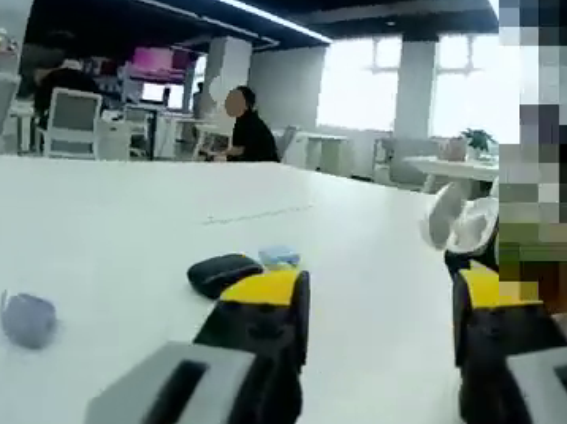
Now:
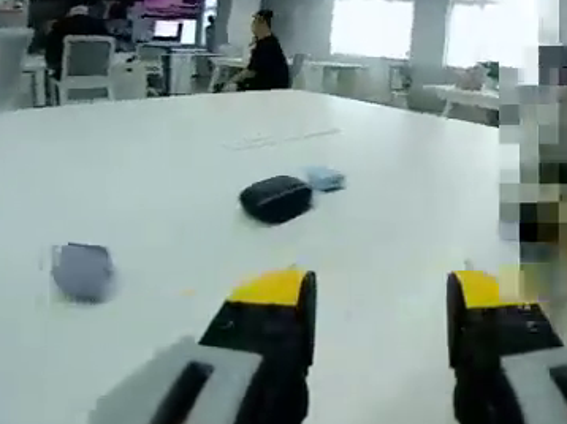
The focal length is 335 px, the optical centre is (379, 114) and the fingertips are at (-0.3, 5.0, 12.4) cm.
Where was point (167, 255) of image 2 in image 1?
[111, 318]
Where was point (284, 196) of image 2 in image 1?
[233, 275]
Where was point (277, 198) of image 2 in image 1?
[225, 276]
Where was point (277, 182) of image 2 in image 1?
[229, 260]
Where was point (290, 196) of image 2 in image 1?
[238, 276]
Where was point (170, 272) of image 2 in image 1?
[111, 334]
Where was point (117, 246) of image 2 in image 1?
[65, 300]
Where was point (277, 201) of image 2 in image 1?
[225, 279]
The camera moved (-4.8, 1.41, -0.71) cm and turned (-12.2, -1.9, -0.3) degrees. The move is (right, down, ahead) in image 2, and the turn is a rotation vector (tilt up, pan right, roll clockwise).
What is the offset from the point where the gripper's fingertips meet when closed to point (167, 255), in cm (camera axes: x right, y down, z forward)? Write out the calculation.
Same point in image 1: (111, 318)
Lens distortion: too large to triangulate
Depth by eye ≈ 23.2 cm
Right of the camera ≈ -18.7 cm
Down from the camera ≈ 12.4 cm
Offset = (right, down, depth) - fingertips = (-18.7, 12.4, 23.2) - (-0.3, 5.0, 12.4) = (-18.4, 7.4, 10.8) cm
Would closing now pinch that exact spot? no
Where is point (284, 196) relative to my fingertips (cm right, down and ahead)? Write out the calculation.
Same point in image 1: (233, 275)
Lens distortion: too large to triangulate
Depth by eye ≈ 34.3 cm
Right of the camera ≈ -10.2 cm
Down from the camera ≈ 8.9 cm
Offset = (right, down, depth) - fingertips = (-10.2, 8.9, 34.3) - (-0.3, 5.0, 12.4) = (-9.9, 3.9, 21.9) cm
Would closing now pinch that exact spot? no
